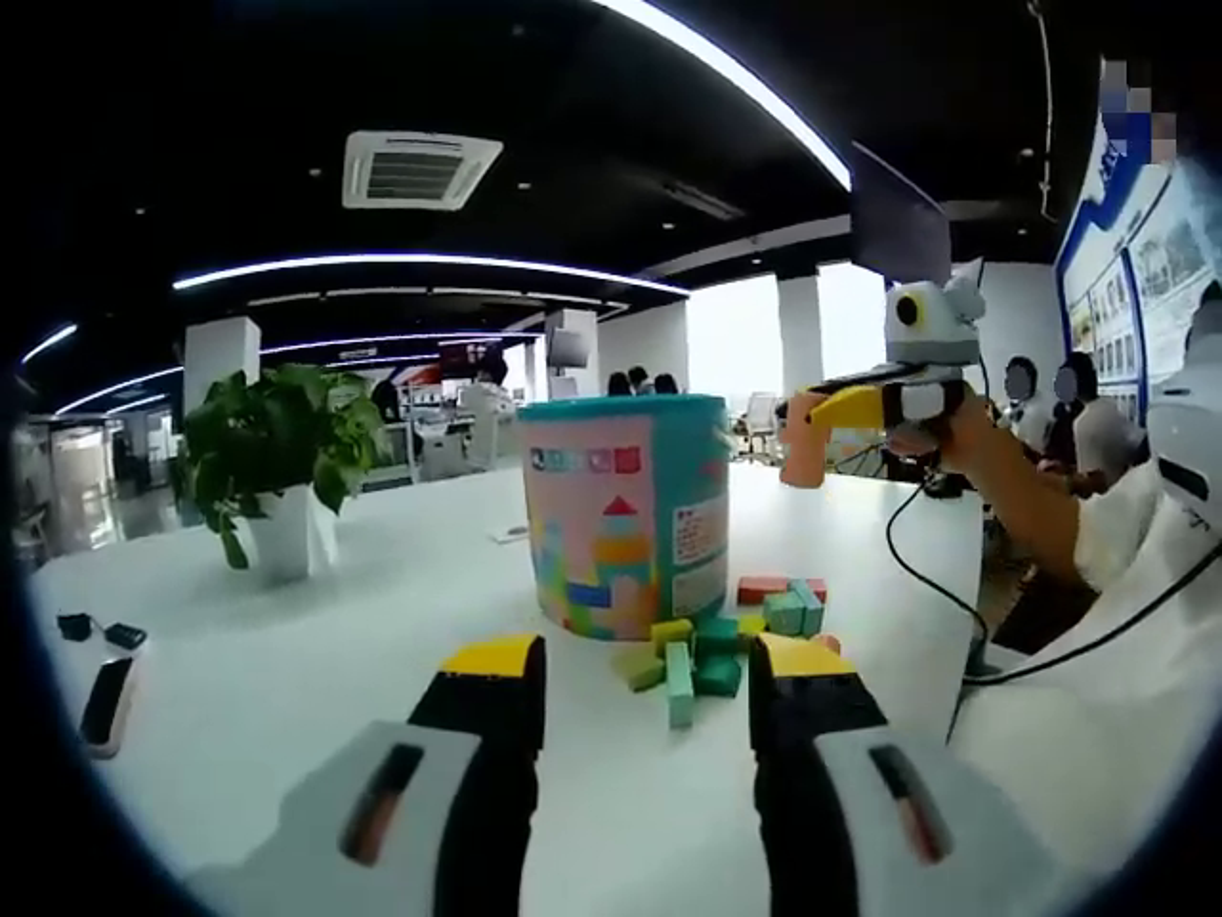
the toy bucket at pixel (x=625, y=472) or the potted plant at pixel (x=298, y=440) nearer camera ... toy bucket
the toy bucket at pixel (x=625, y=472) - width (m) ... 0.171
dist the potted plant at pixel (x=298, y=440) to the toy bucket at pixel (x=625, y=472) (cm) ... 40.4
